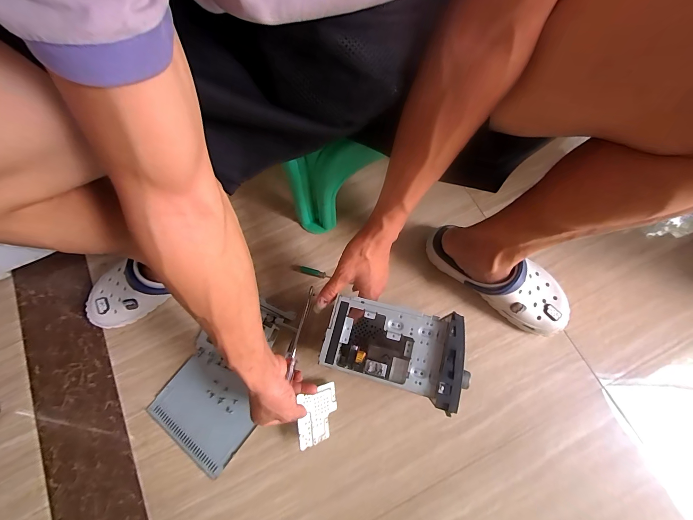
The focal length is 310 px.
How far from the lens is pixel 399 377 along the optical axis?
0.398 meters

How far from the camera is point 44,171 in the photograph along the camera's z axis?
23.6cm

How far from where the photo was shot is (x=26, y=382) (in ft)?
1.844

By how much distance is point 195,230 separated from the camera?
0.870ft

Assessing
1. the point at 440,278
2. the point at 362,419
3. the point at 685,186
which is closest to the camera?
the point at 685,186

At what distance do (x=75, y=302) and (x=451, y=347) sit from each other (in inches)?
27.89

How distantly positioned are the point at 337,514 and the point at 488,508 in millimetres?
242

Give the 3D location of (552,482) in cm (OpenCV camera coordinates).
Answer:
(33.6, 36.3, 50.6)

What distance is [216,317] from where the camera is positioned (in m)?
0.308

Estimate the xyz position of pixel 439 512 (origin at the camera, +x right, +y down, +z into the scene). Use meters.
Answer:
(0.149, 0.406, 0.497)

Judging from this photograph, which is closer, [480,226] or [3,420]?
[480,226]

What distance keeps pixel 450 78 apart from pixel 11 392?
33.37 inches

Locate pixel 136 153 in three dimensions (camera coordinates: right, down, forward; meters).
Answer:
(-0.138, -0.069, 0.203)

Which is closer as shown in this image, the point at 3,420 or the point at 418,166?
the point at 418,166

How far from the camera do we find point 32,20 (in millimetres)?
149

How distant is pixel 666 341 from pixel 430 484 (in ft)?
1.660

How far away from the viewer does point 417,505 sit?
0.502m

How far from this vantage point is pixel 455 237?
0.525 meters

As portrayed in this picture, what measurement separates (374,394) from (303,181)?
15.46 inches

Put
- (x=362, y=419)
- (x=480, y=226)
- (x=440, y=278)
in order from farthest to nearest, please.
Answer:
(x=440, y=278) > (x=362, y=419) > (x=480, y=226)

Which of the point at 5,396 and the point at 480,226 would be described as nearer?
the point at 480,226

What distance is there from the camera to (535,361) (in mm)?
559

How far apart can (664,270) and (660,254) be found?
3.1cm
